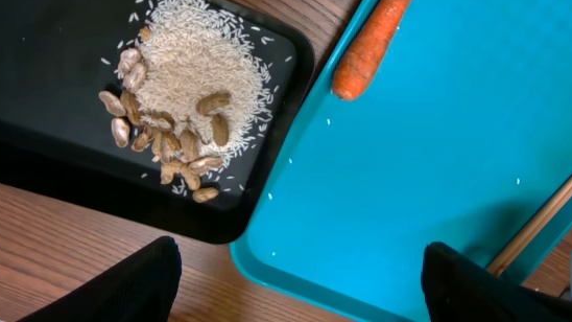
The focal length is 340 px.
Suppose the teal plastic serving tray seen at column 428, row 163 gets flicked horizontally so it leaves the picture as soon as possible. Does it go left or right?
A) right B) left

A

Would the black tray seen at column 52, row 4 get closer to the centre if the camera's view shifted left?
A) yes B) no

A

